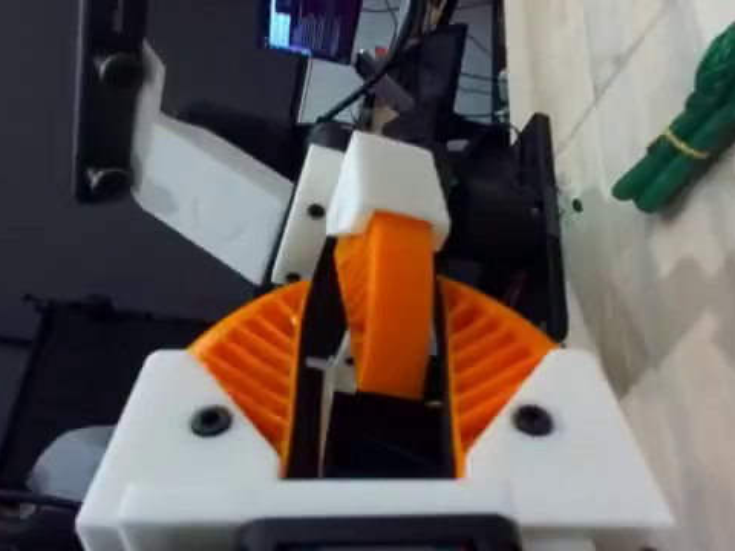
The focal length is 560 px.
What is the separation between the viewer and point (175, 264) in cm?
228.9

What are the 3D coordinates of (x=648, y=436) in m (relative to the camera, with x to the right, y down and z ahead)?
(0.143, 0.082, 0.288)

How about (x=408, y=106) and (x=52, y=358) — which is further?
(x=52, y=358)

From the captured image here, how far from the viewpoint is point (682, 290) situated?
0.282 meters

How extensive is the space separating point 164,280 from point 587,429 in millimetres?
2279

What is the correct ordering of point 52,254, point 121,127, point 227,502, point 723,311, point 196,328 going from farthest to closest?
point 52,254 > point 196,328 > point 121,127 > point 723,311 > point 227,502

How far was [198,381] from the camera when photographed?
0.152 m

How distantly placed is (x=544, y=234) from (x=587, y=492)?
0.314 metres

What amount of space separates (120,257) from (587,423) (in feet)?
7.739

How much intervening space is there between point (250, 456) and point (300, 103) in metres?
2.765

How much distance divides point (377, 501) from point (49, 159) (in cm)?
269.6

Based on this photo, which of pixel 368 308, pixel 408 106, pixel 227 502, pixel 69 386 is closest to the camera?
pixel 227 502

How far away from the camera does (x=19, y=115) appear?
2426 millimetres

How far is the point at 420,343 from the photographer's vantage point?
0.164 metres

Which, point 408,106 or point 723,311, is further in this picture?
point 408,106

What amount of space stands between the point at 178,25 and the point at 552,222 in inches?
123.83

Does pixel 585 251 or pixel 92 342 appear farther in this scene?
pixel 92 342

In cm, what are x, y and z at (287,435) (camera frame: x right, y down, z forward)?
(-2.0, 4.0, 14.2)

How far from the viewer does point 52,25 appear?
2.715m

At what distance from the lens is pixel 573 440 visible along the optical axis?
134 mm

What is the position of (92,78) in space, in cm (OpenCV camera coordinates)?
(-13.1, -9.4, 26.3)

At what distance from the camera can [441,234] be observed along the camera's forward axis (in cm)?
18.5

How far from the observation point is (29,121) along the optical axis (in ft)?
7.977
